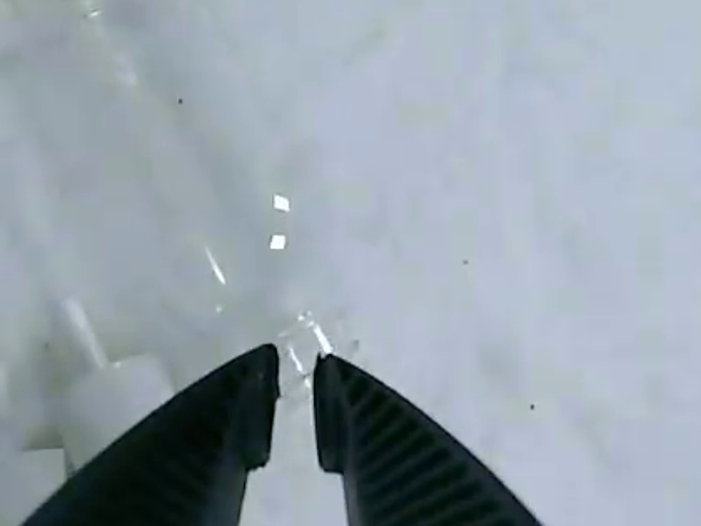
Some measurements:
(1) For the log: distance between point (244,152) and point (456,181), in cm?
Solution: My estimate is 5.5 cm.
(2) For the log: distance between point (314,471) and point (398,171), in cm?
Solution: My estimate is 7.9 cm.
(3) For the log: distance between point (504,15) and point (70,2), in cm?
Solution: My estimate is 12.0 cm.
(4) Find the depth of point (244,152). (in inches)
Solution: About 7.4 in.
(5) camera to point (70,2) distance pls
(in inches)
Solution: About 7.7 in.
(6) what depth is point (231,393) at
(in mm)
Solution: I'd say 124 mm.
